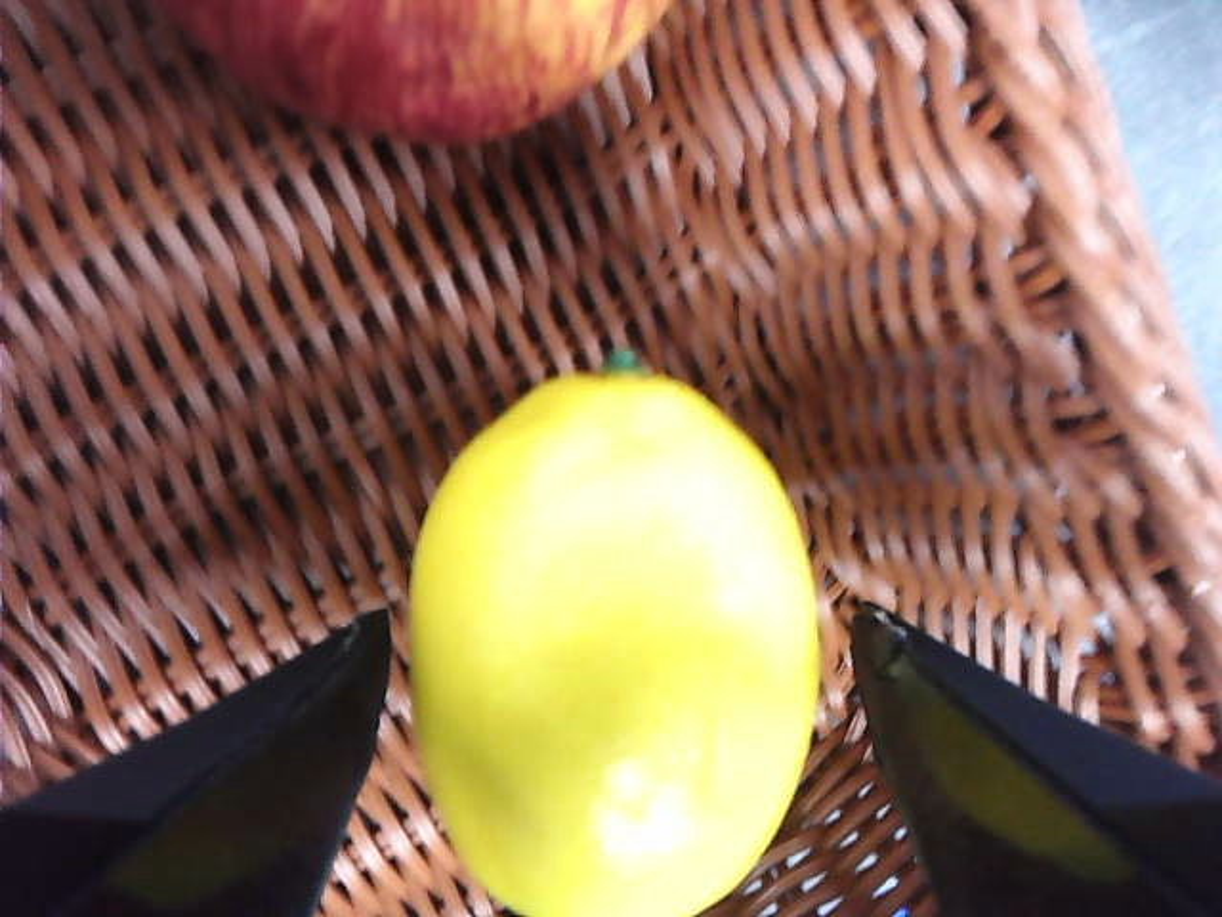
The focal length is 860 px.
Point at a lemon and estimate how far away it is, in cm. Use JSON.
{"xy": [617, 644], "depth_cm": 10.9}
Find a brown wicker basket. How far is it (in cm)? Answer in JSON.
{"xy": [850, 214], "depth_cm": 13.1}
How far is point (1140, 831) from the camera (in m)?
0.073
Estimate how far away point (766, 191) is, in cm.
14.0
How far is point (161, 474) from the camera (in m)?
0.144
